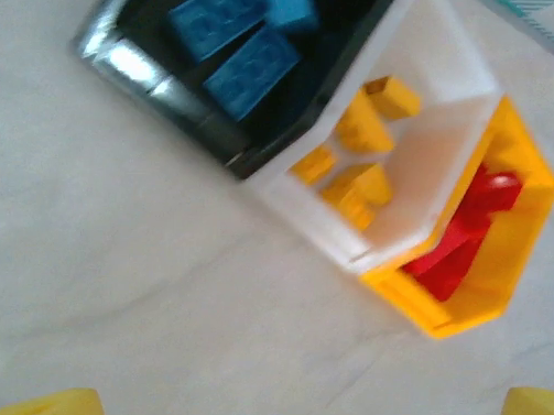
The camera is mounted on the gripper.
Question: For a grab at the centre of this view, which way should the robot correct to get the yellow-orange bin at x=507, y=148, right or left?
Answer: right

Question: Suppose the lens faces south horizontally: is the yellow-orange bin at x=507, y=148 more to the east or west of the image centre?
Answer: west

